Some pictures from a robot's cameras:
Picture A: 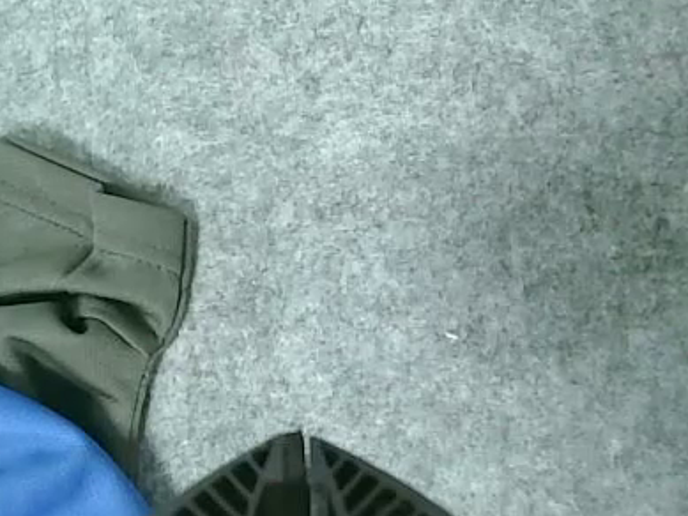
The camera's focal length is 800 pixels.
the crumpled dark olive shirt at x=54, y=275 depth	23cm
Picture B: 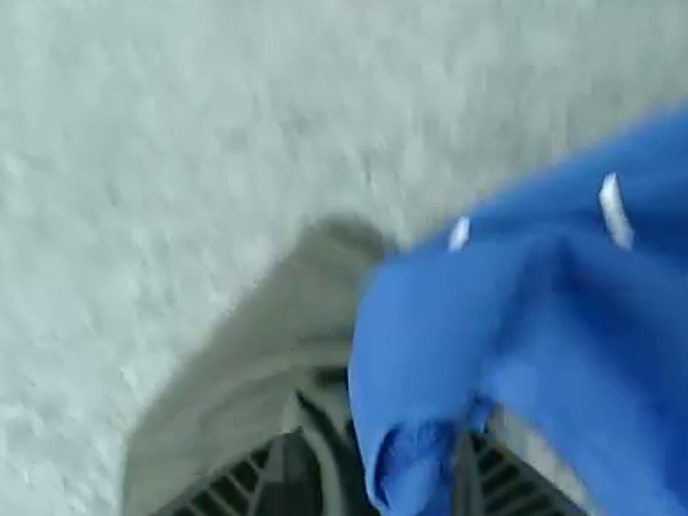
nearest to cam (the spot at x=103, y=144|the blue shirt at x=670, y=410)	The blue shirt at x=670, y=410
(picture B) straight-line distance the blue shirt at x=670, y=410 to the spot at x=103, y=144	23cm
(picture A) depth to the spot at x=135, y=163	24cm
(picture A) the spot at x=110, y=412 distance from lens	22cm
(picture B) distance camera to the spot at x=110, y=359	31cm
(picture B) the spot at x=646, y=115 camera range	25cm
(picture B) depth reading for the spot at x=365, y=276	26cm
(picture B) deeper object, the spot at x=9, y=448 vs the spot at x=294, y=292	The spot at x=9, y=448
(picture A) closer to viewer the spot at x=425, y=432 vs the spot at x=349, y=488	The spot at x=349, y=488
